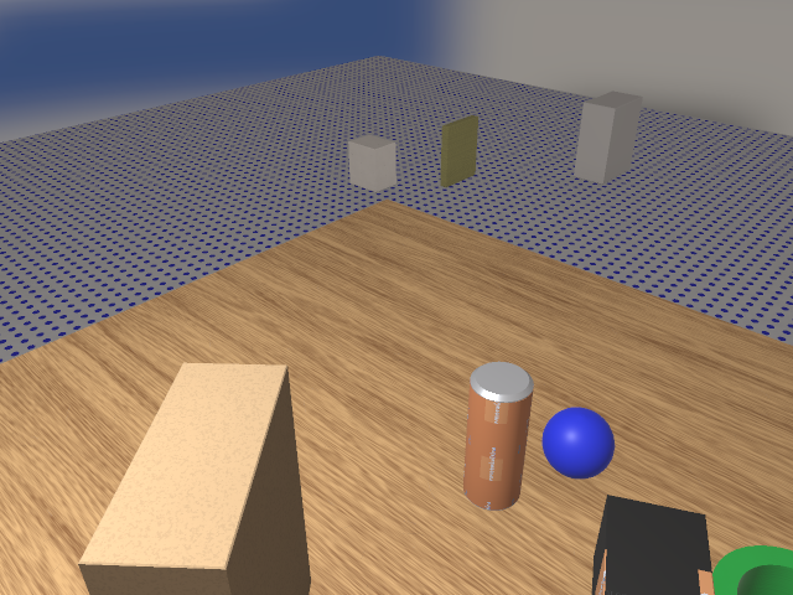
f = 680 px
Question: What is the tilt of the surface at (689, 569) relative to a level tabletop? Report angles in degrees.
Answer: 0

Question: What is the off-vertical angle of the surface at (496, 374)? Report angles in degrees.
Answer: 90

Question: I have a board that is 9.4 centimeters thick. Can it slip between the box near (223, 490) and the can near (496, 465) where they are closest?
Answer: yes

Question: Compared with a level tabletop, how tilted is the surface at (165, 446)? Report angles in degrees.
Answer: 0

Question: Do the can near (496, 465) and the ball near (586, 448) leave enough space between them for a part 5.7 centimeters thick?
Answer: no

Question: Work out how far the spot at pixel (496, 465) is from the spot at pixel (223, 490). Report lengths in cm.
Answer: 29.6

